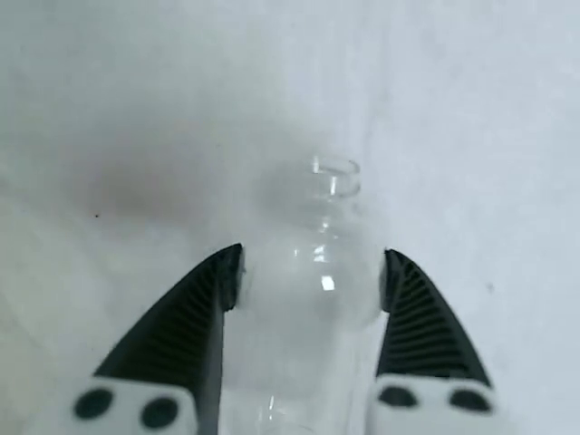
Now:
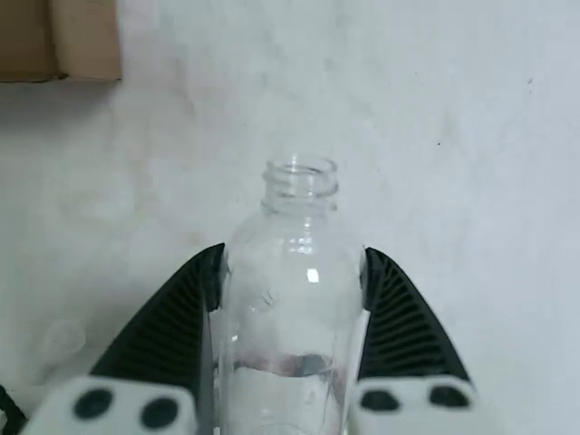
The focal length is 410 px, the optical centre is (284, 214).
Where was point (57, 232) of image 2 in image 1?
out of view
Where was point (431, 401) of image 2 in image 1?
on the gripper
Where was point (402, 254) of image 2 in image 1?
out of view
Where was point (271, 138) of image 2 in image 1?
hidden
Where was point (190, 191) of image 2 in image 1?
hidden
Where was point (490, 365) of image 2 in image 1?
out of view
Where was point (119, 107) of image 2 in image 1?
out of view
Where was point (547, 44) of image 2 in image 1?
[535, 239]
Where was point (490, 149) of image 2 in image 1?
hidden
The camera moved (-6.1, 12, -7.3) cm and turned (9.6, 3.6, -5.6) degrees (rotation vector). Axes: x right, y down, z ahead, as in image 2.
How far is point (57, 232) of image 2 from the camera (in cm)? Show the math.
Same point in image 1: out of view, so can't triangulate
Depth by eye ~ 24.1 cm
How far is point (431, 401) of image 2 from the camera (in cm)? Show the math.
Same point in image 1: it moves with the camera, so can't triangulate
Depth by eye ~ 7.4 cm
